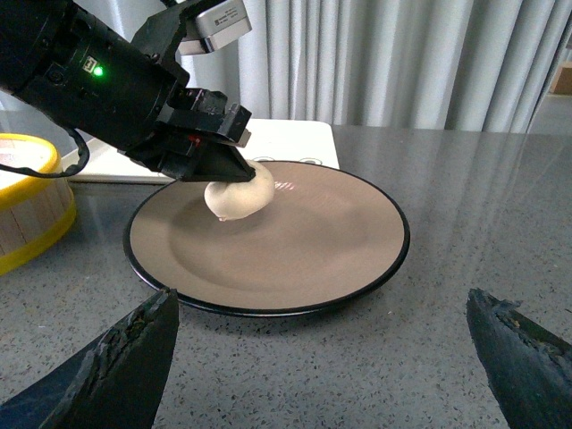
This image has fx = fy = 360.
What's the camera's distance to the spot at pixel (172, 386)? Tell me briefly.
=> Estimated at 211 mm.
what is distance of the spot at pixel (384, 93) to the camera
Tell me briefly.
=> It's about 668 mm away.
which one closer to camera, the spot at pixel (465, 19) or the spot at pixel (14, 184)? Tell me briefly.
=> It's the spot at pixel (14, 184).
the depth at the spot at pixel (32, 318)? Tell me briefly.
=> It's roughly 258 mm from the lens.
